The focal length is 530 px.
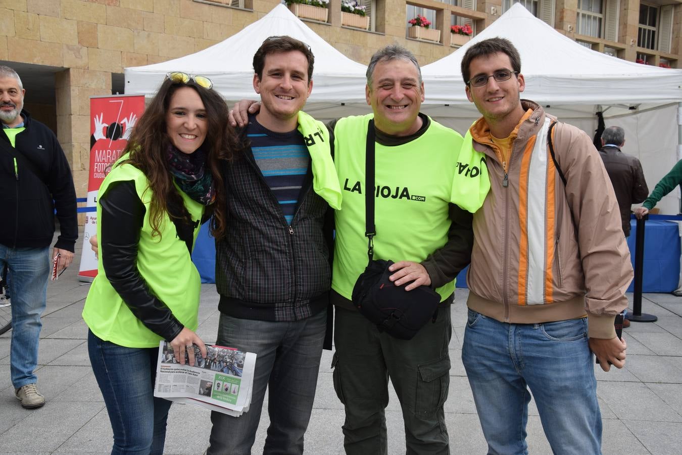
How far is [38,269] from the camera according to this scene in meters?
3.30

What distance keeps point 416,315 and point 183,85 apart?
121cm

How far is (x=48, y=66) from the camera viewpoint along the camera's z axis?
36.4 feet

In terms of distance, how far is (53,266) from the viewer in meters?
3.36

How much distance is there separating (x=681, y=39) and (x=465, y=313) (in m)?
22.9

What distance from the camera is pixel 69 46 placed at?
1120 cm

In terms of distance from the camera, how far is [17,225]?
3213 mm

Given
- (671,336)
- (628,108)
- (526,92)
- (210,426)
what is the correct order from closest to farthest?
(210,426), (671,336), (526,92), (628,108)

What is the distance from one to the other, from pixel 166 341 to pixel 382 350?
0.86 m

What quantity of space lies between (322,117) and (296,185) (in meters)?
6.55

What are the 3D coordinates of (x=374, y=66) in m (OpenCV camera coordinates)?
(0.14, -0.66, 2.17)

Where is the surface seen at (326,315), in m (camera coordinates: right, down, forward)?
(-0.06, 0.37, 2.21)

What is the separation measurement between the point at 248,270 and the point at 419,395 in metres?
0.84

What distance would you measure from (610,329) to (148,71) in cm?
570

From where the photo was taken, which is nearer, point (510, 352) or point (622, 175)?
point (510, 352)

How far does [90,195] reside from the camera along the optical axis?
21.6 ft

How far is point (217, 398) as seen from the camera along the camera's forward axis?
6.23 ft

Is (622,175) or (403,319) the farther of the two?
(622,175)

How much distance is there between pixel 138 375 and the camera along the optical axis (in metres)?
1.85

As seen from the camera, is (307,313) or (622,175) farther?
(622,175)

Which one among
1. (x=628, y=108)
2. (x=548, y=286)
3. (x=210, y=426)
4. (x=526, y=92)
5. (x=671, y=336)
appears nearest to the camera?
(x=548, y=286)

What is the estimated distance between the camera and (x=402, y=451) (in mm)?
2775

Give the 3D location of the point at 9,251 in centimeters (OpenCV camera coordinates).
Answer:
(-203, 15, 323)
